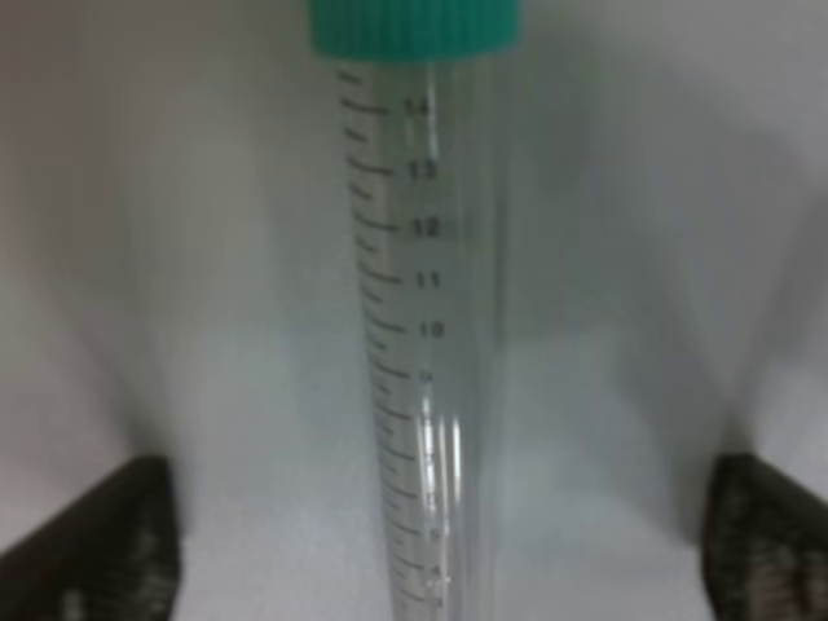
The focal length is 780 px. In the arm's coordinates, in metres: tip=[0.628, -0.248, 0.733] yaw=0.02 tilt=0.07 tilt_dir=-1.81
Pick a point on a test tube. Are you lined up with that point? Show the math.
Test tube: at (414, 364)
Spot straight below the gripper: (441, 515)
Error right in the picture ≈ -0.003 m
Error up in the picture ≈ 0.029 m
Picture right, in the arm's axes = (cos(yaw), sin(yaw)) = (cos(0.02), sin(0.02)) = (1.000, 0.020)
Picture up, in the arm's axes = (-sin(yaw), cos(yaw)) = (-0.020, 1.000)
Move = error right × picture right + error up × picture up = -0.003 × (1.000, 0.020) + 0.029 × (-0.020, 1.000) = (-0.004, 0.029) m
Goal = tip + move = (0.628, -0.248) + (-0.004, 0.029) = (0.624, -0.219) m
Distance to move = √((-0.004)² + 0.029²) = 0.029 m
Lined up (within 0.02 m)? 0.029 ≥ 0.02, so no
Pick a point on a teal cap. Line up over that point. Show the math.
Teal cap: at (414, 26)
Spot straight below the gripper: (441, 515)
Error right in the picture ≈ -0.004 m
Error up in the picture ≈ 0.072 m
Picture right, in the arm's axes = (cos(yaw), sin(yaw)) = (cos(0.02), sin(0.02)) = (1.000, 0.020)
Picture up, in the arm's axes = (-sin(yaw), cos(yaw)) = (-0.020, 1.000)
Move = error right × picture right + error up × picture up = -0.004 × (1.000, 0.020) + 0.072 × (-0.020, 1.000) = (-0.005, 0.072) m
Goal = tip + move = (0.628, -0.248) + (-0.005, 0.072) = (0.623, -0.176) m
Distance to move = √((-0.005)² + 0.072²) = 0.072 m
Lined up before the move (within 0.02 m)? 0.072 ≥ 0.02, so no
